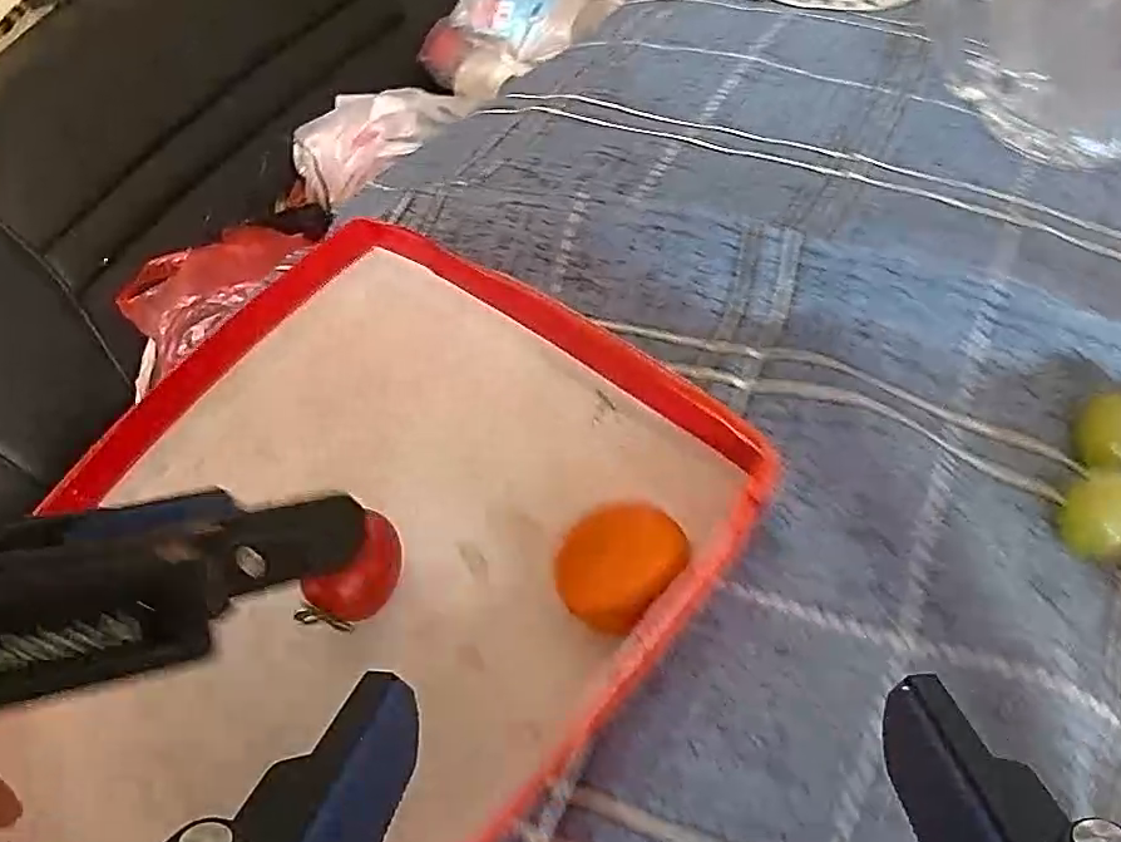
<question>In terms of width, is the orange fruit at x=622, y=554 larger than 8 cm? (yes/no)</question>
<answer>No.</answer>
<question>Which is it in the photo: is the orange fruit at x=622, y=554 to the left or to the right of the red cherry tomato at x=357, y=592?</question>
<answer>Right.</answer>
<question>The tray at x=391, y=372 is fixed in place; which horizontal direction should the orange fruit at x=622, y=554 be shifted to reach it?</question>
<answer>Left.</answer>
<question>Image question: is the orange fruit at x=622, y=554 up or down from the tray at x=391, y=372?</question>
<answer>Down.</answer>
